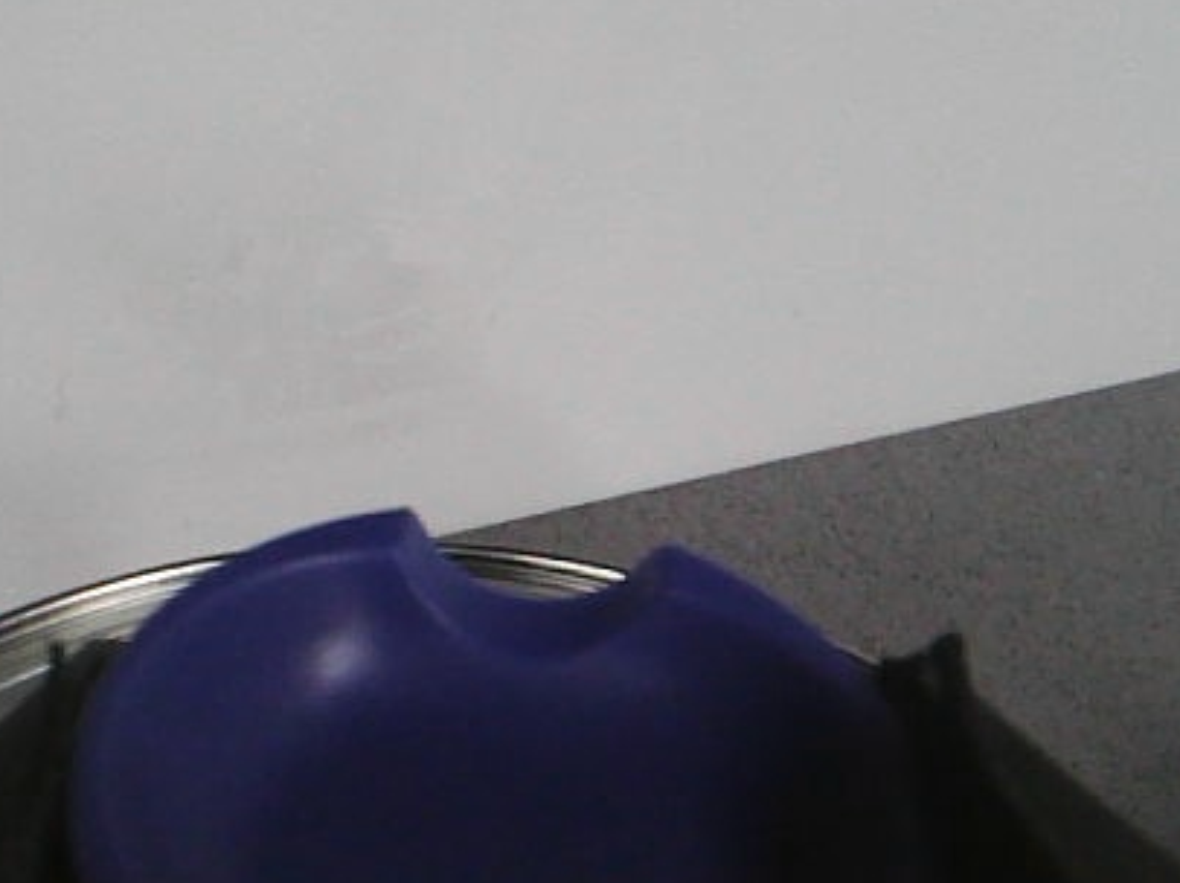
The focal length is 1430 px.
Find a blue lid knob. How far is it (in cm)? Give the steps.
Location: (428, 835)
Endpoints: (74, 804), (911, 804)
Span in the image = 911 − 74 = 837 px
True span ≈ 5.6 cm
Distance = focal length × true span ÷ span in the image = 1430 × 5.6 ÷ 837 = 9.6 cm
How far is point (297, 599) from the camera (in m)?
0.11
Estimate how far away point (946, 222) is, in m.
0.49
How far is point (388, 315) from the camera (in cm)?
40.9
